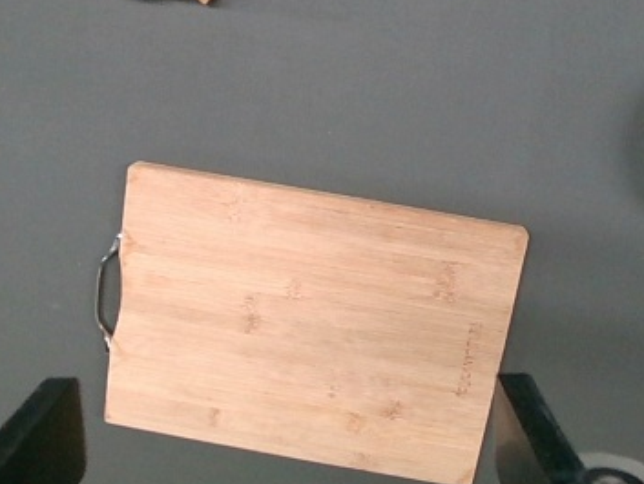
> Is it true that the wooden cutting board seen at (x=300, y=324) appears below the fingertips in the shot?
no
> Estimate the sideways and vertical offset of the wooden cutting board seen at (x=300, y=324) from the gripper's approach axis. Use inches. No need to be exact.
left: 1, down: 5
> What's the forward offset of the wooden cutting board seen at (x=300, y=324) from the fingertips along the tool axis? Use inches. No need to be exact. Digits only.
17
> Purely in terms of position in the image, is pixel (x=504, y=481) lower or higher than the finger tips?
lower
